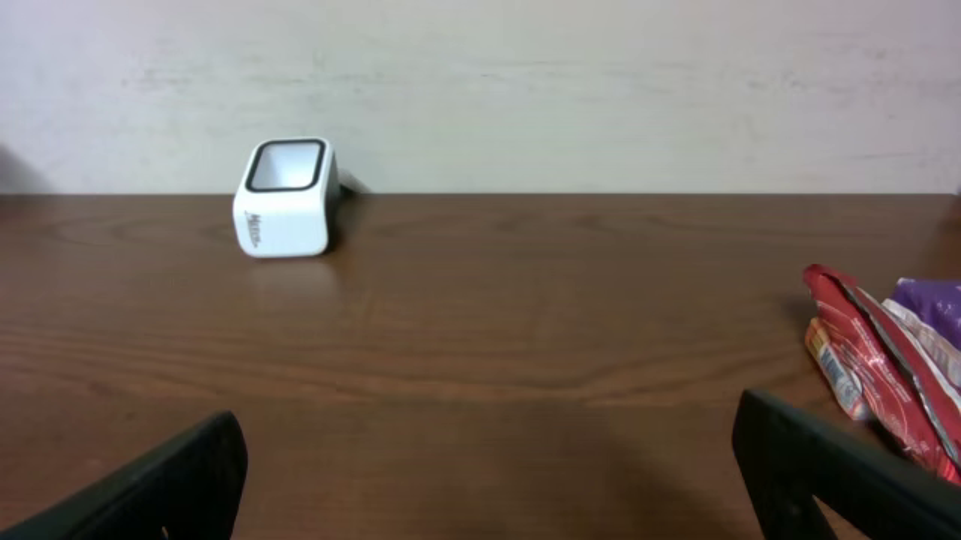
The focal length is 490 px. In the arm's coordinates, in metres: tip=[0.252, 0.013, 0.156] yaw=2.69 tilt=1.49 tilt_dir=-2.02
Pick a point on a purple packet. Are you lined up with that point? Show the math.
Purple packet: at (928, 297)
Spot straight below the gripper: below the picture
Offset right in the picture ~ 0.301 m
Offset up in the picture ~ 0.211 m
Picture right, in the arm's axes = (cos(yaw), sin(yaw)) = (cos(2.69), sin(2.69)) = (-0.900, 0.436)
Picture up, in the arm's axes = (-sin(yaw), cos(yaw)) = (-0.436, -0.900)
Move = offset right * picture right + offset up * picture up = 0.301 * (-0.900, 0.436) + 0.211 * (-0.436, -0.900) = (-0.363, -0.059) m
Target = tip + move = (0.252, 0.013) + (-0.363, -0.059) = (-0.111, -0.046) m
Distance to move = sqrt((-0.363)**2 + (-0.059)**2) = 0.368 m
Lined up (within 0.02 m)? 0.368 >= 0.02, so no
